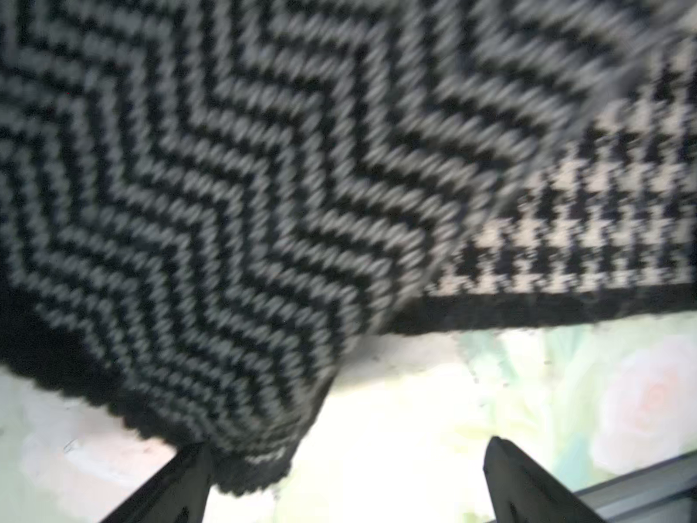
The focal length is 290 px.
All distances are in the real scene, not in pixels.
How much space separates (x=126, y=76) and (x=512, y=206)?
145mm

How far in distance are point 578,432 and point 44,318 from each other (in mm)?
254

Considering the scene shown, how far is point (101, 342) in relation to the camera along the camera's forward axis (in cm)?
9.4

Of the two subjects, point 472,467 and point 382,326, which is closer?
point 382,326

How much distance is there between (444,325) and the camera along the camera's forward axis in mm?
135

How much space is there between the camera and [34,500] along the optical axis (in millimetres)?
112

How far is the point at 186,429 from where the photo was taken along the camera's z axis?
100 mm

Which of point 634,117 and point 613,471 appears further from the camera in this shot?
point 613,471

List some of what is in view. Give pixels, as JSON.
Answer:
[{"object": "scarf", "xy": [251, 462]}]

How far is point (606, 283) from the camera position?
149mm

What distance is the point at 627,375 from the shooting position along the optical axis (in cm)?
16.6

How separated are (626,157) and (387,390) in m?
0.152

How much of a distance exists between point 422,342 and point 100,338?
12.3cm

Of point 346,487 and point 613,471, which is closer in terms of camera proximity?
point 346,487

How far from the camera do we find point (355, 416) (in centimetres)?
13.5

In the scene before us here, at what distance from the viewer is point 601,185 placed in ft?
0.456

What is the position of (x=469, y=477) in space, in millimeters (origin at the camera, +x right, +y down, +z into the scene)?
(66, 111, 155)

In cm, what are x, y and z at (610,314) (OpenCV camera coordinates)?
(13.8, 2.6, 15.2)
